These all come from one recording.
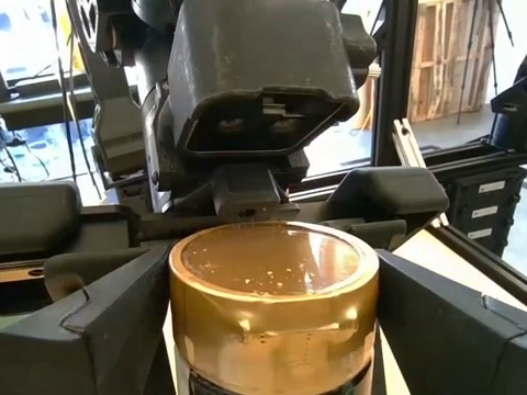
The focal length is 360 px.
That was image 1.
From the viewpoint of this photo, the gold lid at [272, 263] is 8.9 cm away.
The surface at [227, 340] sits 7.5 cm from the camera.
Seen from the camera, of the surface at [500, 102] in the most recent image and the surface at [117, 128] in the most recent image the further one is the surface at [500, 102] in the most recent image.
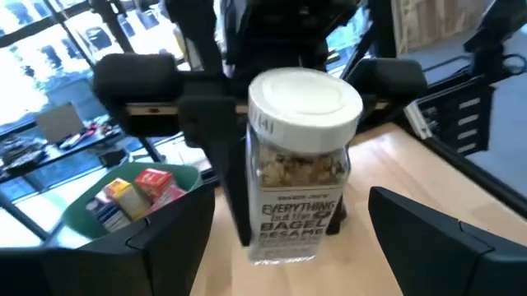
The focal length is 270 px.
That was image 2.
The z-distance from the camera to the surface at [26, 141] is 218.9 cm.
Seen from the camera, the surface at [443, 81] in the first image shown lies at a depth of 335.5 cm.
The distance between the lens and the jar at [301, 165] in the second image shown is 10.6 cm.
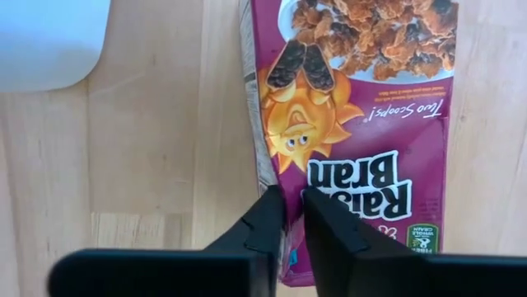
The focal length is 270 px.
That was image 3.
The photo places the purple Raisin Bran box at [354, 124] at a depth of 9.5 cm.
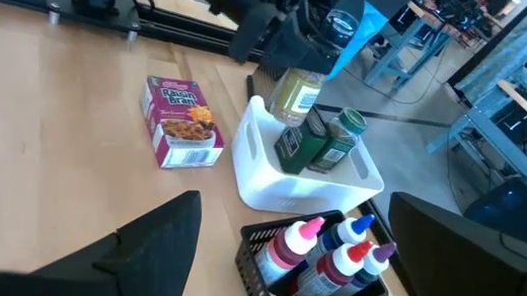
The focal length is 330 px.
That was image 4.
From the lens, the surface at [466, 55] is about 461.9 cm away.
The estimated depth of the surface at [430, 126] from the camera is 354.7 cm.
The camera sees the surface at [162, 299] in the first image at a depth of 9.2 cm.
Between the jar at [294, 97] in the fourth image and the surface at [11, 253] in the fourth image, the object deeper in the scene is the jar at [294, 97] in the fourth image.
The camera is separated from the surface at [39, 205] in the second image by 328.7 cm.
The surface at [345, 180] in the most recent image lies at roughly 50.1 cm from the camera.
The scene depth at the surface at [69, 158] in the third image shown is 12.0 cm.
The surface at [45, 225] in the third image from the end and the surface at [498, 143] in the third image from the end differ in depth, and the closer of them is the surface at [498, 143] in the third image from the end.
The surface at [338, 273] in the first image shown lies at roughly 9.1 cm from the camera.
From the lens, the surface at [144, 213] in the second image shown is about 57.1 cm away.
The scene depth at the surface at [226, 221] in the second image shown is 56.2 cm.
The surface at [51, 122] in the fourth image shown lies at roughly 36.2 cm from the camera.
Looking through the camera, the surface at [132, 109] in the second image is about 14.0 cm away.
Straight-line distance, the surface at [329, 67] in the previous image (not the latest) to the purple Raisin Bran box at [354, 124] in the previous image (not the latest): 2.2 cm.
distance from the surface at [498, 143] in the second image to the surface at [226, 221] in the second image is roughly 174.6 cm
